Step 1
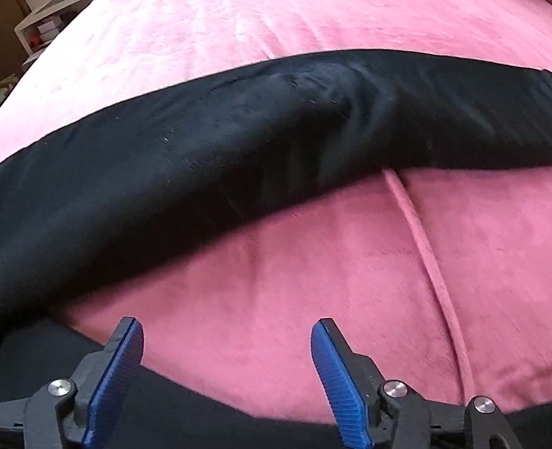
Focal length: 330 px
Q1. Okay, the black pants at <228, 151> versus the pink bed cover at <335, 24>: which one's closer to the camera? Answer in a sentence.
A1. Looking at the black pants at <228, 151> and the pink bed cover at <335, 24>, the camera sits closer to the black pants.

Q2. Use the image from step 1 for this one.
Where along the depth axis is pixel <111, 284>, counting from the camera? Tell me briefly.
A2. Pixel <111, 284> has a depth from the camera of 0.185 m.

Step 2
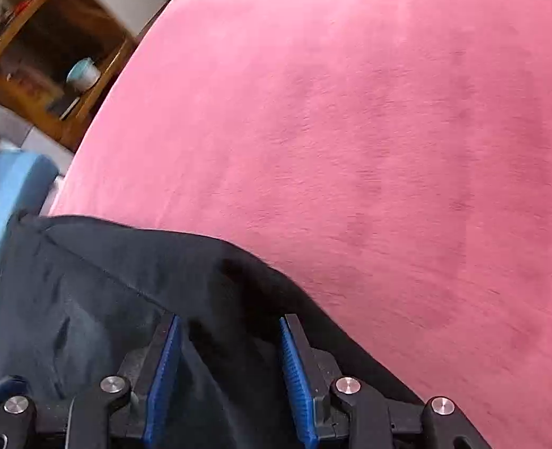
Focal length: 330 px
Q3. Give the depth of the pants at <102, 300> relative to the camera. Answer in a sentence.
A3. From the viewpoint of this photo, the pants at <102, 300> are 0.161 m away.

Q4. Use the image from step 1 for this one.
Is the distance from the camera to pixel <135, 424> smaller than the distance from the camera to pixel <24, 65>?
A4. yes

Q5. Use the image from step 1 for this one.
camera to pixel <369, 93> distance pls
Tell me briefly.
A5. Looking through the camera, pixel <369, 93> is about 0.207 m away.

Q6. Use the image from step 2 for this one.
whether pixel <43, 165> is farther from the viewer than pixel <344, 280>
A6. yes

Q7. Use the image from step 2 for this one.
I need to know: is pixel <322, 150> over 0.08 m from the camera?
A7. yes

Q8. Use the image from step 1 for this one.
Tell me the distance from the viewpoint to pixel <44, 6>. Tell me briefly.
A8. The z-distance from the camera to pixel <44, 6> is 1.032 m.

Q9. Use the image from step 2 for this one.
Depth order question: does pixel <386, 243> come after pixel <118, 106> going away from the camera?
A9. no

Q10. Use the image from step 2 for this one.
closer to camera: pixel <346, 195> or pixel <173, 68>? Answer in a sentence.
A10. Looking at pixel <346, 195> and pixel <173, 68>, what sits nearer the lens is pixel <346, 195>.

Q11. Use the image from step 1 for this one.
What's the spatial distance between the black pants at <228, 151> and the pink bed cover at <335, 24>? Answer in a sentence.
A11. Measured point to point, the black pants at <228, 151> and the pink bed cover at <335, 24> are 0.304 m apart.

